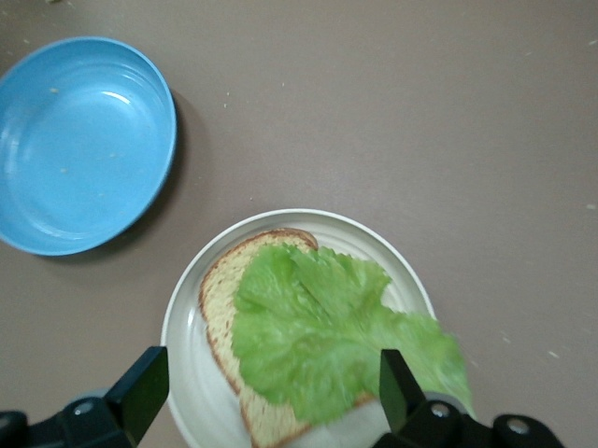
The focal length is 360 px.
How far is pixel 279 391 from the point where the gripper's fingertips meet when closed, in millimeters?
97

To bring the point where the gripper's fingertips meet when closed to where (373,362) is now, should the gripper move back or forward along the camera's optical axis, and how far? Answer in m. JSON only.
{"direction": "forward", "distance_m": 0.066}

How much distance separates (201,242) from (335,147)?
140 millimetres

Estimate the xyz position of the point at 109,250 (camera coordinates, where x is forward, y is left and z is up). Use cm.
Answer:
(31.9, 17.0, -2.2)

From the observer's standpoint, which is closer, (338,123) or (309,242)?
(309,242)

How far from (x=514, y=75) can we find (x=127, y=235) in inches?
14.04

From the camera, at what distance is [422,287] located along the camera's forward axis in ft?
0.887

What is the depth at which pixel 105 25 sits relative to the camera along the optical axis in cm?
36.8

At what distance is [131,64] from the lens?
32.9cm

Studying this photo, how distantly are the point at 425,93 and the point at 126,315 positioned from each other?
315 mm

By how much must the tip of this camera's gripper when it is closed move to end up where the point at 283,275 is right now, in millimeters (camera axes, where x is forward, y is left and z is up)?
(94, 2, 24)

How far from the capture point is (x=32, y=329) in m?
0.316

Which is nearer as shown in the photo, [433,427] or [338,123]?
[433,427]

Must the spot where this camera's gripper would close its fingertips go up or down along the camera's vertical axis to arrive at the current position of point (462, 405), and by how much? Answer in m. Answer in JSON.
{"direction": "down", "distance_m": 0.051}

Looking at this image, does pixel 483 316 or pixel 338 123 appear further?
pixel 338 123

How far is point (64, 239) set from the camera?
0.312 m

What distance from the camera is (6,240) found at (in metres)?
0.301

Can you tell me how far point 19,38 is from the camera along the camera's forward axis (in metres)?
0.381

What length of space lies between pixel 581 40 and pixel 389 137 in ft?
0.569

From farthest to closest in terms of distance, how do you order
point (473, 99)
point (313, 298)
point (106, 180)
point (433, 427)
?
point (106, 180)
point (473, 99)
point (313, 298)
point (433, 427)

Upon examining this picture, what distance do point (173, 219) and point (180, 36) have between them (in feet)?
0.602

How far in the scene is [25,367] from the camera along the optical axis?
310mm

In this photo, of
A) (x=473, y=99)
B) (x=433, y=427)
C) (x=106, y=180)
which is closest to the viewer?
(x=433, y=427)

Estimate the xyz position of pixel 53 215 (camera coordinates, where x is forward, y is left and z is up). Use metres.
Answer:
(0.323, 0.223, 0.009)

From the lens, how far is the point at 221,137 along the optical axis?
12.75 inches

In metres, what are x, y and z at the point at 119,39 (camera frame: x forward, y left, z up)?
(0.362, 0.184, 0.188)

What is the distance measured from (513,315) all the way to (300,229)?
17.2 centimetres
